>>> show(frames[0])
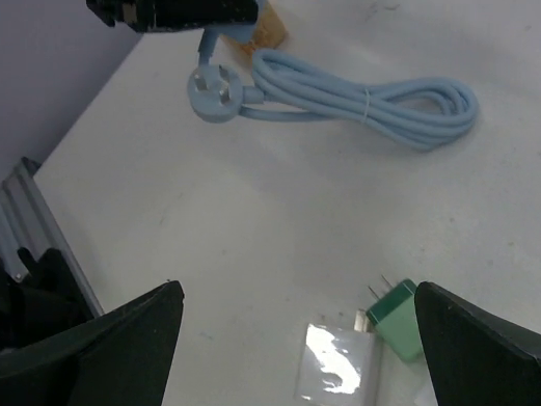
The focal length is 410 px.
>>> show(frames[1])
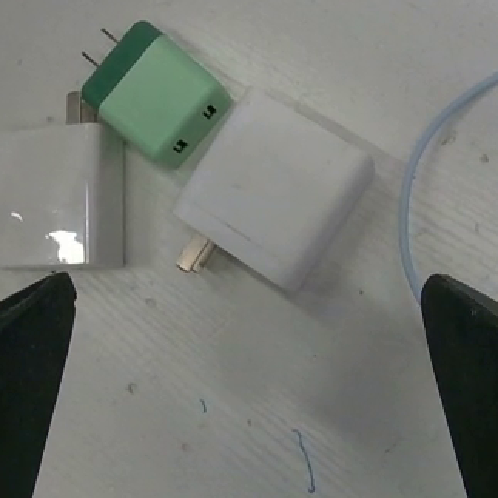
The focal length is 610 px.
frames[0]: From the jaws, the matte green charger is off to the right as seen in the photo.
